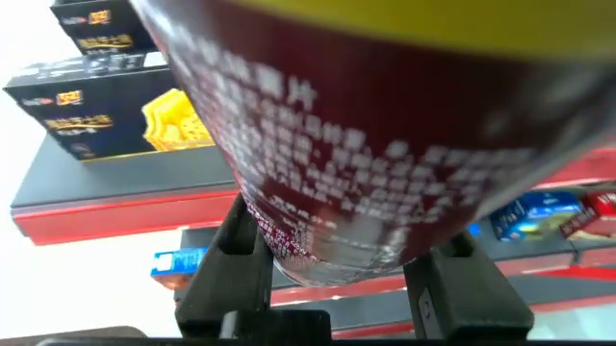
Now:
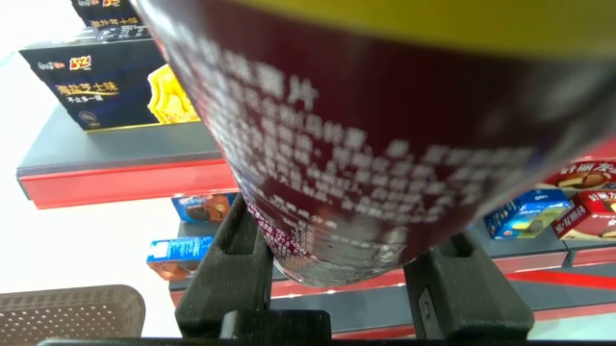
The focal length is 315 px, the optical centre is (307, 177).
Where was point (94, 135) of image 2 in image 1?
[90, 164]
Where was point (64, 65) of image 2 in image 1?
[52, 101]
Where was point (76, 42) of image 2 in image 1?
[63, 77]
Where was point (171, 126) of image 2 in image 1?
[170, 153]
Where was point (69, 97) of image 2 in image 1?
[59, 131]
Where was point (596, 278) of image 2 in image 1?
[600, 270]
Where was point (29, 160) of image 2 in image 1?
[21, 198]
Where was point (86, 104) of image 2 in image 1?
[78, 136]
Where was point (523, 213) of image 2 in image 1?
[531, 217]
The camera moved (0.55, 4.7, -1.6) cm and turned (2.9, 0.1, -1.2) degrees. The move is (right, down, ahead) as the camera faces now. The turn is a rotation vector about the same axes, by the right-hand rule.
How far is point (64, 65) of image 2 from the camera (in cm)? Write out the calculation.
Match in image 1: (52, 101)
Lens distortion: small
Corrected for the turn = (52, 101) rotated by (-2.9, -0.1, 1.2) degrees = (55, 112)
Disparity in y = 112 − 65 = 47 px
Pixels from centre = 112 − 177 = -65 px
Depth = (focal length × move down − pixels from centre × move ahead) / disparity = (315 × 4.7 − (-65) × (-1.6)) / 47 = (1480.5 − 104) / 47 = 1376.5 / 47 = 29.3 cm
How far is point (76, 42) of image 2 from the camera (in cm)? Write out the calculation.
Match in image 1: (63, 77)
Lens distortion: small
Corrected for the turn = (63, 77) rotated by (-2.9, -0.1, 1.2) degrees = (68, 89)
Disparity in y = 89 − 42 = 47 px
Pixels from centre = 89 − 177 = -88 px
Depth = (focal length × move down − pixels from centre × move ahead) / disparity = (315 × 4.7 − (-88) × (-1.6)) / 47 = (1480.5 − 140.8) / 47 = 1339.7 / 47 = 28.5 cm
